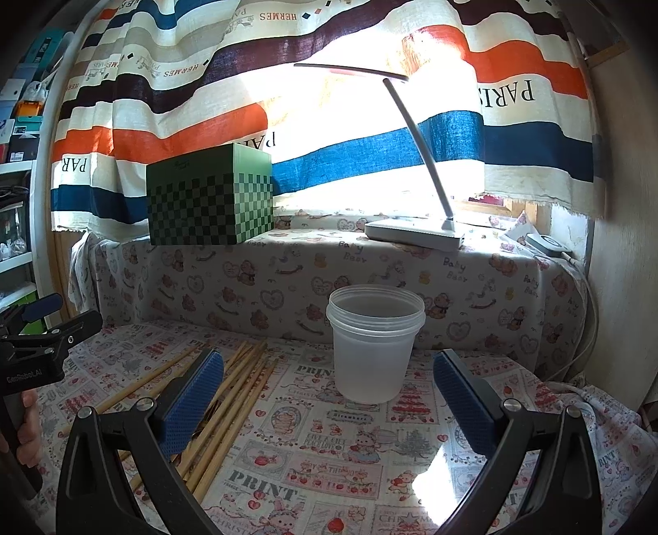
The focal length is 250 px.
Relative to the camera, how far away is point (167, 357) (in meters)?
0.286

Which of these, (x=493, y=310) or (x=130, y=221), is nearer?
(x=493, y=310)

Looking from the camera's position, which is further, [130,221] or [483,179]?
[130,221]

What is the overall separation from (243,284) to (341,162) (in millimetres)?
249

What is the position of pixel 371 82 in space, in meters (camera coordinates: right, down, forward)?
(0.068, -0.313, 0.311)

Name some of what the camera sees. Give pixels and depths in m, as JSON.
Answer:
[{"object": "white desk lamp", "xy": [415, 231], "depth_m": 0.291}, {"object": "green checkered box", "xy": [210, 198], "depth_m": 0.293}]

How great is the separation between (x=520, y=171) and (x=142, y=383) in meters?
0.577

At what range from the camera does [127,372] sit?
23.6 cm

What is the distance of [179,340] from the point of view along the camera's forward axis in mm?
334

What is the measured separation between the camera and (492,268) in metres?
0.279

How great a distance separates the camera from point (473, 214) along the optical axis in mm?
394

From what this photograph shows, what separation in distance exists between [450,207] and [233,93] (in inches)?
15.49

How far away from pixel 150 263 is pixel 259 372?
283 mm

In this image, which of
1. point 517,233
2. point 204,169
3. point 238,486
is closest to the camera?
point 238,486

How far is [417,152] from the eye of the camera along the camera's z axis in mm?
331

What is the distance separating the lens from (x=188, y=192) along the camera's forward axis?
0.965 ft

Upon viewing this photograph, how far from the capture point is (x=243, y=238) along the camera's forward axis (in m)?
0.326

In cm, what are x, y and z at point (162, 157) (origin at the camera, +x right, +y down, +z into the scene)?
(-31.0, -22.4, 35.5)
